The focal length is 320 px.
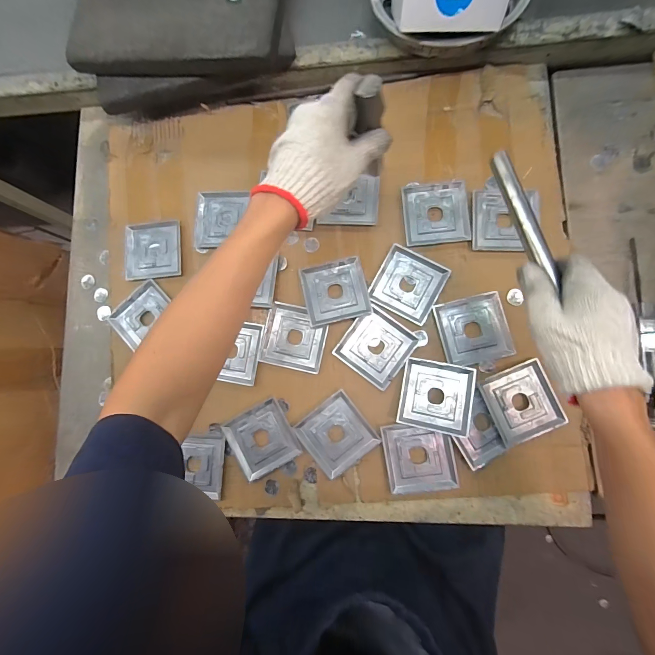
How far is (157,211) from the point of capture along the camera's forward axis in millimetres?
501

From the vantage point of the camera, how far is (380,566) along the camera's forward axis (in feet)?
1.32

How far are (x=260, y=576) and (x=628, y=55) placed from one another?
35.77 inches

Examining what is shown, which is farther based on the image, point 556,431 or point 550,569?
point 550,569

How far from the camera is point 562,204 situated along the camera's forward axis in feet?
1.47

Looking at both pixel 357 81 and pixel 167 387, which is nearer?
pixel 167 387

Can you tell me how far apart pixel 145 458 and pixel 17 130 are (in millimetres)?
1640

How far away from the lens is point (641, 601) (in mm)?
262

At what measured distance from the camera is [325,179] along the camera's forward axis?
29.9cm

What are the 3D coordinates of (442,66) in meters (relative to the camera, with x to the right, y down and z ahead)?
(0.168, -0.382, 0.461)

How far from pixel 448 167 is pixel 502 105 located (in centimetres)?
12.0

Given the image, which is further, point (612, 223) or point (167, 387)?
point (612, 223)

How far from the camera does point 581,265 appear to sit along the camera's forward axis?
0.29 meters

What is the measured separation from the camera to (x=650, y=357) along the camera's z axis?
385 mm

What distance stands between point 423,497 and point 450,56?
0.61 metres

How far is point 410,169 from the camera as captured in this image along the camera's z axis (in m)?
0.47

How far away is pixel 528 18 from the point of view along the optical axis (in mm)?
458

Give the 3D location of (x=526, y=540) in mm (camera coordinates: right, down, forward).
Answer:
(652, 698, 1033)

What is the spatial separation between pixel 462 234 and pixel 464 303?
0.325ft

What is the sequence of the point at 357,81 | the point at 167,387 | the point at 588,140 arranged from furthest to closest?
the point at 588,140 > the point at 357,81 > the point at 167,387

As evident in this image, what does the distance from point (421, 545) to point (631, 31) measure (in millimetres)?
754

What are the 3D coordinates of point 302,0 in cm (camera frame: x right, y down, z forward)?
(-3.7, -49.6, 47.9)

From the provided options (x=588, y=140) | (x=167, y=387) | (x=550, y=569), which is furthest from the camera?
(x=550, y=569)
